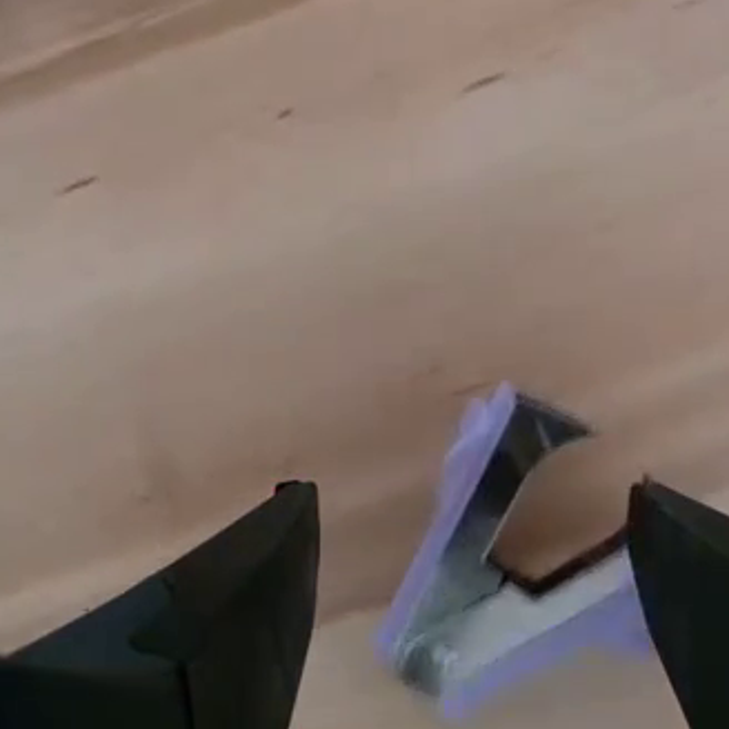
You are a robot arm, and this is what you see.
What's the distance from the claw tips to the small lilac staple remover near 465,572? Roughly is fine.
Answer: 1 inch
